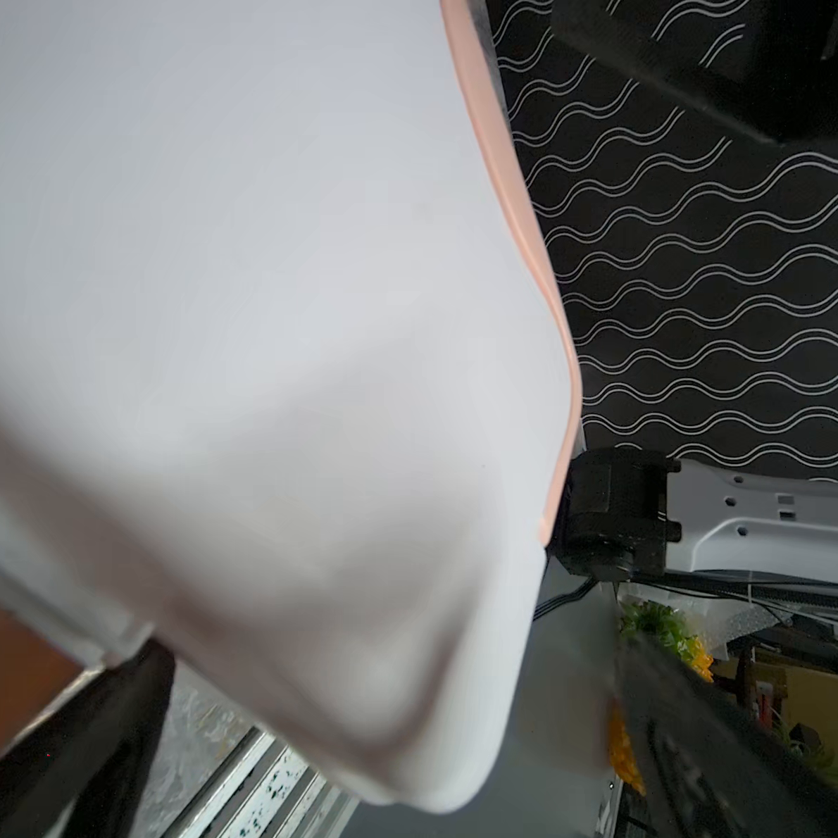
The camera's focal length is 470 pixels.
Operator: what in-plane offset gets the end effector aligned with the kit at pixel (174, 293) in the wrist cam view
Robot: 2.8 cm to the left, 7.3 cm up
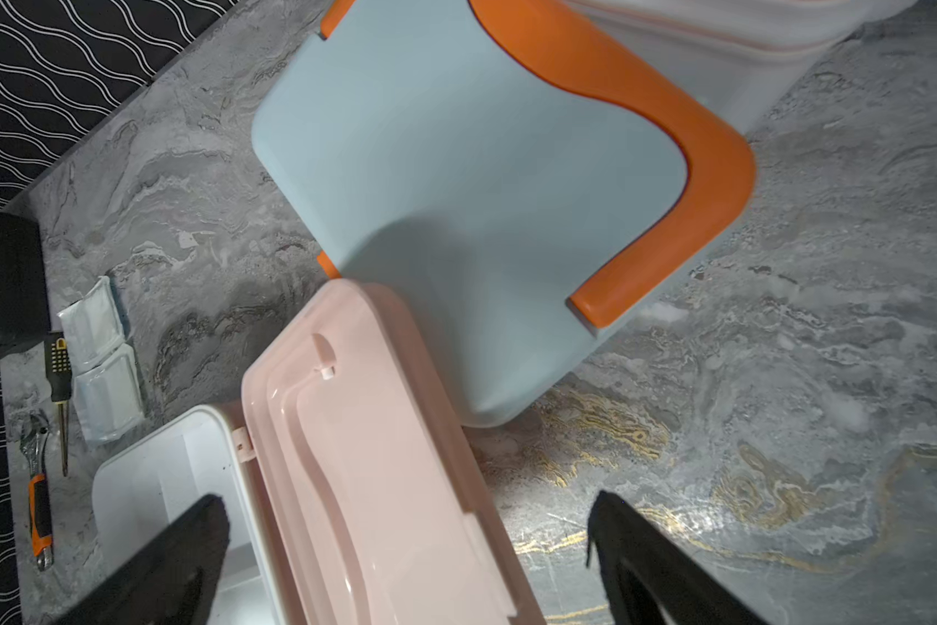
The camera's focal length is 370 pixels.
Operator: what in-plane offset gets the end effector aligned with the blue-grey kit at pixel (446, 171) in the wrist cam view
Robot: 1.3 cm to the right, 6.3 cm up
